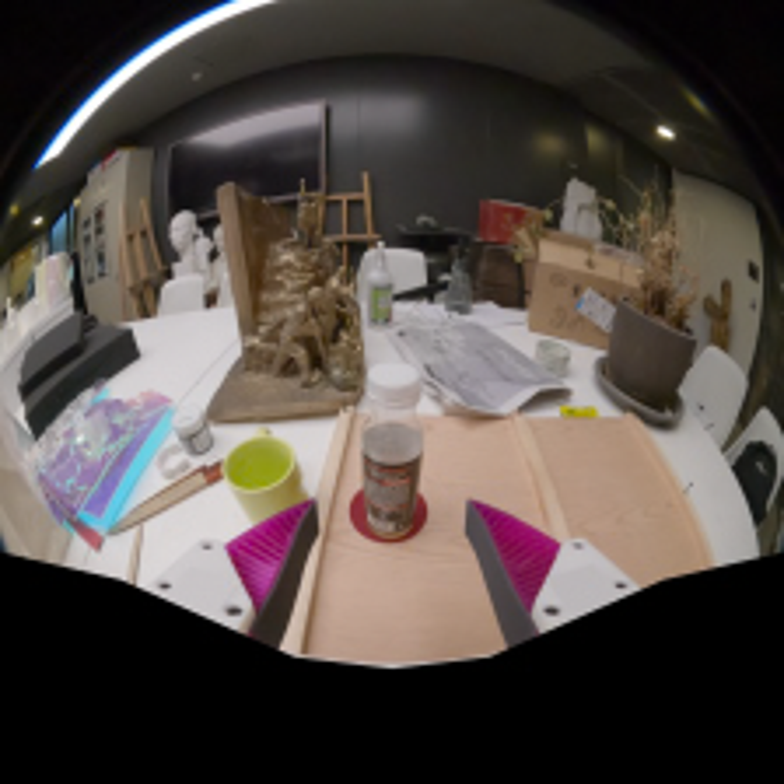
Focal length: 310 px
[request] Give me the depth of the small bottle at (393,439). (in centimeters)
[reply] 23.4 centimeters
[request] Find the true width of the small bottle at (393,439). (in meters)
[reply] 0.045 meters
